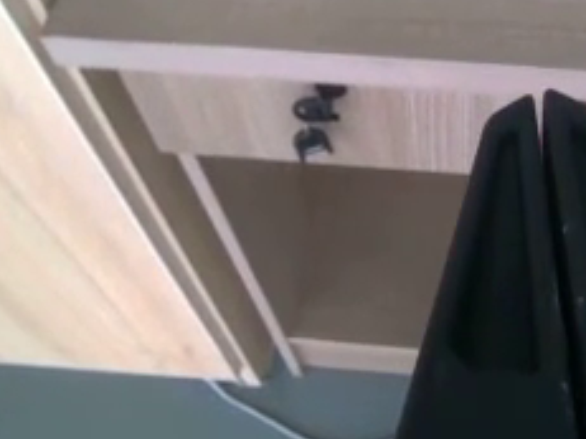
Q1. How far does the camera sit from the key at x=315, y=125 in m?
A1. 0.591

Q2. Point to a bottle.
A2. bottle not found

